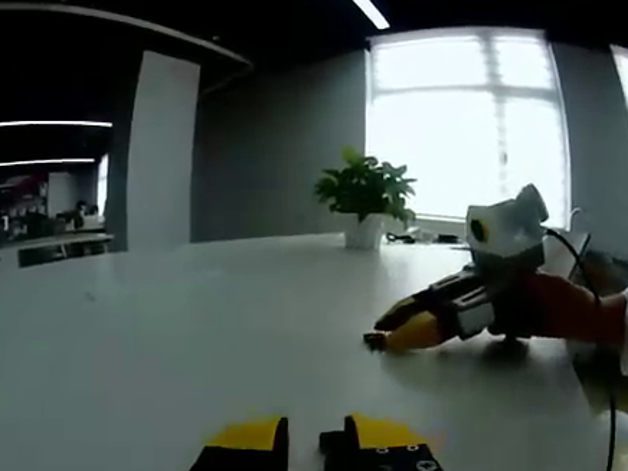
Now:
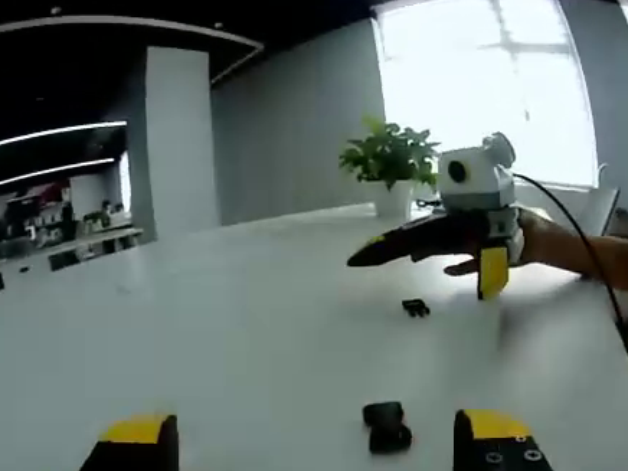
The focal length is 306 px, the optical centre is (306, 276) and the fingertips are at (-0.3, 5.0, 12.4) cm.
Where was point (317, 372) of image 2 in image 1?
[278, 396]
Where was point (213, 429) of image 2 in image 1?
[175, 443]
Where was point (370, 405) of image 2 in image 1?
[327, 432]
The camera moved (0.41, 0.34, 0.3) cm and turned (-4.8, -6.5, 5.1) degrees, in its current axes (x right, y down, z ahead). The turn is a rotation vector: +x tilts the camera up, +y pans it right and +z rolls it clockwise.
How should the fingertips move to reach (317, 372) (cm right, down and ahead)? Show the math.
Match in image 1: (278, 396)
Lens distortion: small
Corrected for the turn = (278, 396) rotated by (4.8, 6.5, -5.1) degrees = (322, 368)
Shift in x = 322 − 317 = 5 px, too small to triangulate
Estimated depth ≈ 18.2 cm
Right of the camera ≈ 0.7 cm
Down from the camera ≈ 5.9 cm
Offset = (right, down, depth) − fingertips = (0.7, 5.9, 18.2) − (-0.3, 5.0, 12.4) = (1.0, 0.9, 5.8) cm
Between the fingers? no
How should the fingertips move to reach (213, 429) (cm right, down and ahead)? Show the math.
Match in image 1: (175, 443)
Lens distortion: too large to triangulate
Estimated depth ≈ 13.6 cm
Right of the camera ≈ -4.7 cm
Down from the camera ≈ 7.8 cm
Offset = (right, down, depth) − fingertips = (-4.7, 7.8, 13.6) − (-0.3, 5.0, 12.4) = (-4.4, 2.8, 1.2) cm
Between the fingers? no
